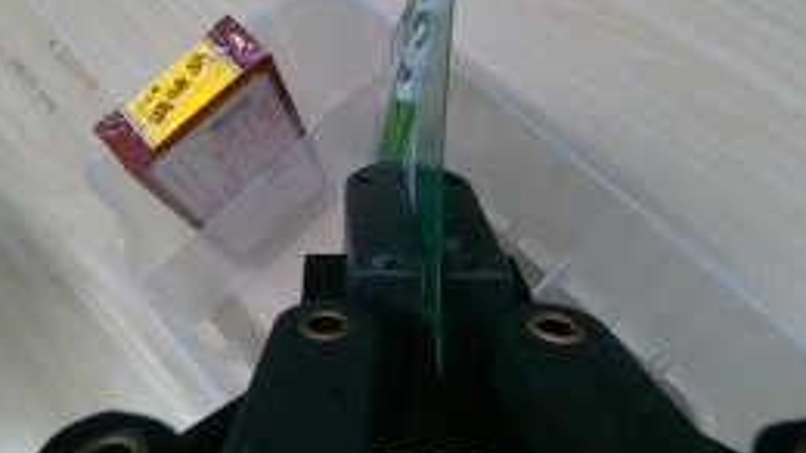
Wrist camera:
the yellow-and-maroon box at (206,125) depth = 22.0cm.
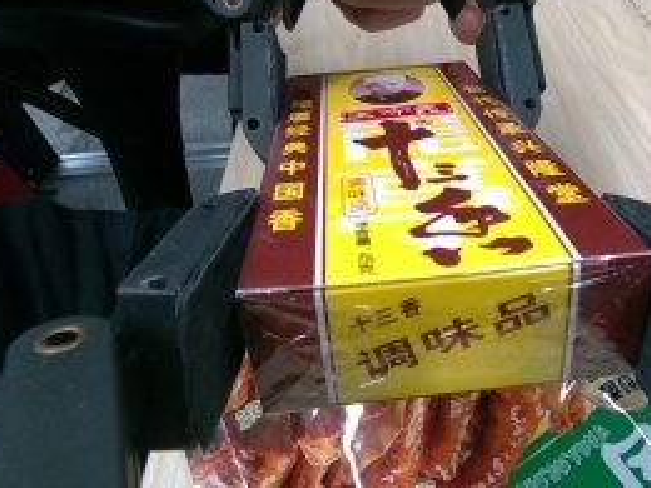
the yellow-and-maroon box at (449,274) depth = 7.2cm.
